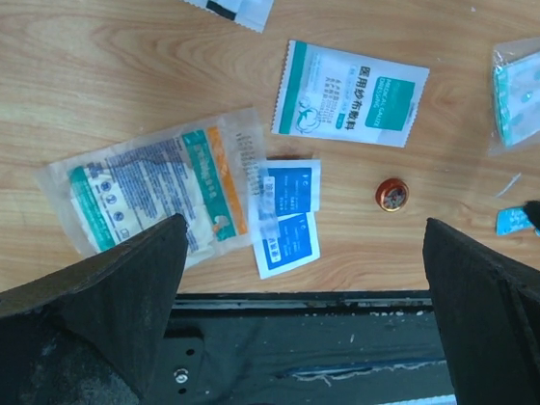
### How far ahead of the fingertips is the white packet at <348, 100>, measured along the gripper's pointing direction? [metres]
About 0.135 metres.

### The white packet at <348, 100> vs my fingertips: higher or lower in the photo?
In the photo, the white packet at <348, 100> appears higher than the fingertips.

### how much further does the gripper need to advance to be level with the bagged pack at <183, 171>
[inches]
Close to 3.4 inches.

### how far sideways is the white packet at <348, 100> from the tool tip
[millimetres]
Best guess: 29 millimetres right.

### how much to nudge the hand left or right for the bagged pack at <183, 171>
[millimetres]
From here, 75 millimetres left.

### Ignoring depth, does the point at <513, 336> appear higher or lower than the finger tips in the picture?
In the picture, the point at <513, 336> appears lower than the finger tips.

